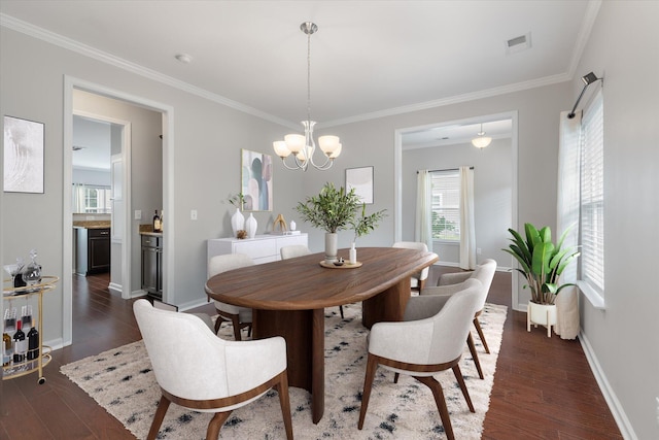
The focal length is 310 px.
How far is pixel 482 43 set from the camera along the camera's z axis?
2838 mm

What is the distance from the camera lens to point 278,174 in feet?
16.8

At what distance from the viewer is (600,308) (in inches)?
83.1

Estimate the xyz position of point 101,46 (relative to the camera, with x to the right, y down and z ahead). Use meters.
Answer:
(-2.12, -1.60, 2.86)

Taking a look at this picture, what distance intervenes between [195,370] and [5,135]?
8.77 ft

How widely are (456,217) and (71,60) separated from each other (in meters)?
6.57

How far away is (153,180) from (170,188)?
1.31 metres

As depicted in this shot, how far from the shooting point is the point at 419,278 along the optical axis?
3.36m

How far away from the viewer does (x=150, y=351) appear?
128cm

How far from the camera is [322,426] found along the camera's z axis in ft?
5.40

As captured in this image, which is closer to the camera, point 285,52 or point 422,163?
point 285,52

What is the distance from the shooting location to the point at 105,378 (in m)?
2.15

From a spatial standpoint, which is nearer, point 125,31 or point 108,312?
point 125,31

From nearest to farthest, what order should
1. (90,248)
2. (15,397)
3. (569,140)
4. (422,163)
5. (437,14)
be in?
1. (15,397)
2. (437,14)
3. (569,140)
4. (90,248)
5. (422,163)

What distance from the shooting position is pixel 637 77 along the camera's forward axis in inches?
61.2

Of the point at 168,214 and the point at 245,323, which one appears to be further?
the point at 168,214

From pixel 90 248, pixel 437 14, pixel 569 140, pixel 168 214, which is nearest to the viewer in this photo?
pixel 437 14

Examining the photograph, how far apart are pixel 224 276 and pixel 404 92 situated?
3.27 metres

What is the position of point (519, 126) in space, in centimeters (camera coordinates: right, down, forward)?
(232, -114, 375)

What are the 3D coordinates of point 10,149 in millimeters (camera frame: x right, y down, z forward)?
(-2515, -553, 2430)

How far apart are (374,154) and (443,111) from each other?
1.15 metres

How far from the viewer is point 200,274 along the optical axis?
3.95 metres

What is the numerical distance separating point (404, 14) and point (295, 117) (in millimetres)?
2861
